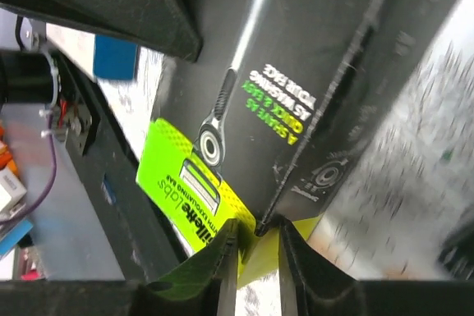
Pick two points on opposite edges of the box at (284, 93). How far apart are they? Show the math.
Physical span ~ 8.5 cm
Opposite edges: (205, 45), (368, 144)
Span in pixels = sqrt((368 - 205)**2 + (144 - 45)**2) = 191 px
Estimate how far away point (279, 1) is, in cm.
11.3
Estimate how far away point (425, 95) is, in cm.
13.2
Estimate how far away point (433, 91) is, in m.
0.129
